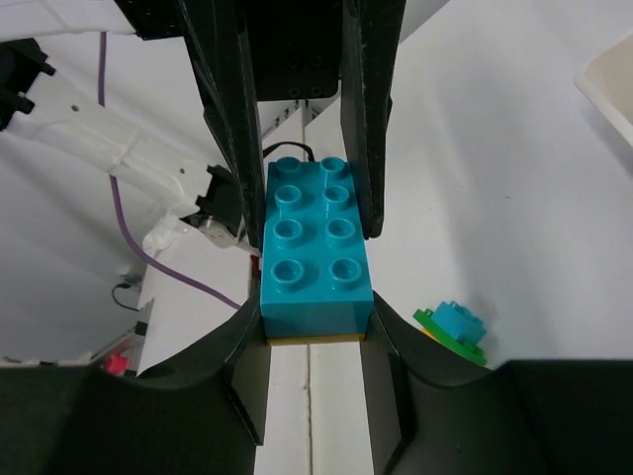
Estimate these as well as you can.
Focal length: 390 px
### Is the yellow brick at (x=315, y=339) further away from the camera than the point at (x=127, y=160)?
No.

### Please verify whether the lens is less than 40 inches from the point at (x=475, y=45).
Yes.

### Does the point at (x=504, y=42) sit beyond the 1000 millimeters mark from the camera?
No.

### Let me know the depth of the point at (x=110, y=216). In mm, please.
Relative to the camera, the point at (x=110, y=216) sits at a depth of 1113 millimeters.

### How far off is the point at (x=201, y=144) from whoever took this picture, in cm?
The distance from the camera to the point at (x=201, y=144) is 87.4 centimeters.

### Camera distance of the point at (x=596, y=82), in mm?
Seen from the camera, the point at (x=596, y=82) lies at a depth of 255 millimeters.

